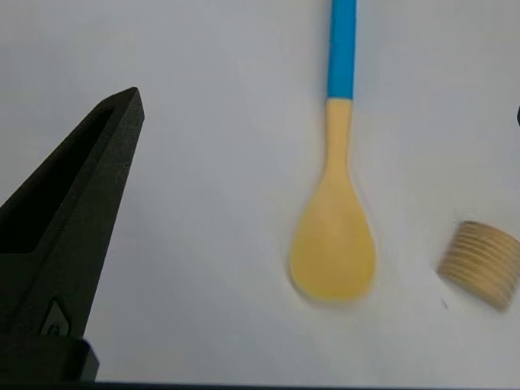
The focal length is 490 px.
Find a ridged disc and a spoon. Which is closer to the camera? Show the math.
Ridged disc: at (483, 264), depth ≈ 23.4 cm
Spoon: at (338, 167), depth ≈ 25.9 cm
Depths: 23.4 < 25.9
Closer: ridged disc
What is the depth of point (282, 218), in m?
0.25
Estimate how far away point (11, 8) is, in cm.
30.8
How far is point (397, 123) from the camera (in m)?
0.28
